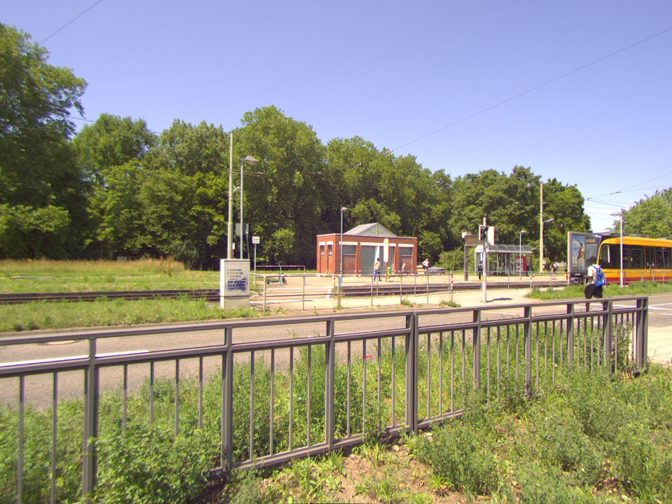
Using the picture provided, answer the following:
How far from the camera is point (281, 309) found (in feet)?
38.7

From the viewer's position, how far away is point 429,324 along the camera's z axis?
33.4 feet

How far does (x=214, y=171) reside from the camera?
58686mm

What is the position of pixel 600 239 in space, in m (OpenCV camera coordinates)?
(17.06, -0.78, 26.95)

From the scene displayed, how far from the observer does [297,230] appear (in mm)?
60345

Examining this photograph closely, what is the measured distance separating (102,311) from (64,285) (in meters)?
9.12

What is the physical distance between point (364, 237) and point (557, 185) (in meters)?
58.6

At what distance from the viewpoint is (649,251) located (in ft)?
98.2

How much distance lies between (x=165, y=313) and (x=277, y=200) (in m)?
46.0

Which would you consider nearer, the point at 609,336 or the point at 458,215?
the point at 609,336

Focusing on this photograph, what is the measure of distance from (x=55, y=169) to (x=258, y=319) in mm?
39893

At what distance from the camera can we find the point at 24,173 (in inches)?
1540

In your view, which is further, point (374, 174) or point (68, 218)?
point (374, 174)

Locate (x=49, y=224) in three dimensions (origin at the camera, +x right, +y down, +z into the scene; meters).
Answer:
(-25.28, -2.38, 36.15)

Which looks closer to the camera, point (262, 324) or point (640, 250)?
point (262, 324)

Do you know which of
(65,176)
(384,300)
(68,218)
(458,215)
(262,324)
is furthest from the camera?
(458,215)

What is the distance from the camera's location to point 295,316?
11557mm

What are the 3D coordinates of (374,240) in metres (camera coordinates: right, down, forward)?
(3.24, -0.89, 34.68)

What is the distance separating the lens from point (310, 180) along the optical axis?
6421cm

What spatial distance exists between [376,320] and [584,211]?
253 feet

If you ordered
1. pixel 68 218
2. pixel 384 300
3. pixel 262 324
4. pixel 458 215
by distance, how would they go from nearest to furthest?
pixel 262 324 < pixel 384 300 < pixel 68 218 < pixel 458 215

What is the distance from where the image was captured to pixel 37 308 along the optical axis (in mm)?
9483

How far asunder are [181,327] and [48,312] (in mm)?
3039
